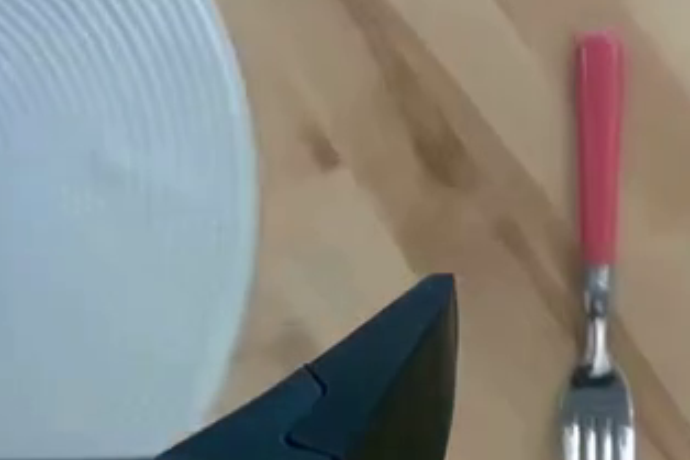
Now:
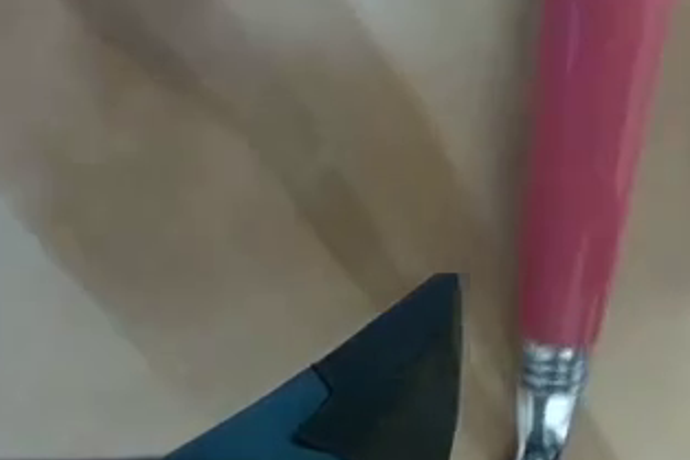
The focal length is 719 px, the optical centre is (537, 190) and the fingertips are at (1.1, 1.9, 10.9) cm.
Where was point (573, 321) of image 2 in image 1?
[606, 253]
